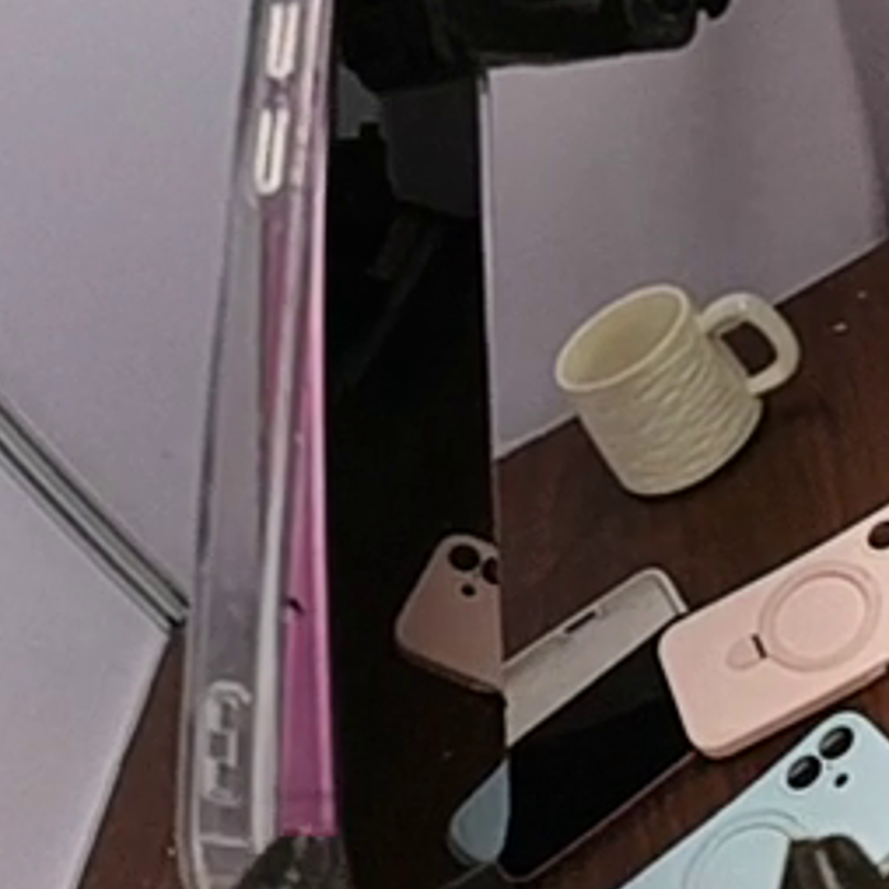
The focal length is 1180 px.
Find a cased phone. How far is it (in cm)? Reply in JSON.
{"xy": [446, 624], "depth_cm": 15.6}
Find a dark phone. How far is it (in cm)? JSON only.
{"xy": [610, 740], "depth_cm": 52.0}
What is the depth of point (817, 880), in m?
0.082
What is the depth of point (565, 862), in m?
0.486
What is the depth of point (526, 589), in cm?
68.4
